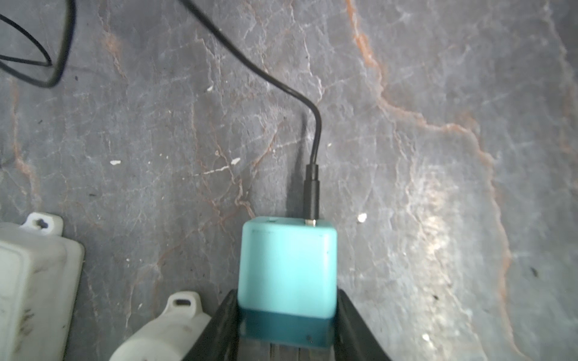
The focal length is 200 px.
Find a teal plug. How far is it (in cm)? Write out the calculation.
Position in the image: (287, 271)
Endpoints: (239, 278), (336, 285)
Size in pixels = sqrt((336 - 239)^2 + (285 - 278)^2) = 97 px
Physical size ≈ 3.9 cm
Distance = focal length * physical size / size in pixels = 200 * 3.9 / 97 = 8.0 cm
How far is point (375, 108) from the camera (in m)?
0.108
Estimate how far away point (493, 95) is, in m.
0.097
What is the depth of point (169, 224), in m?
0.126
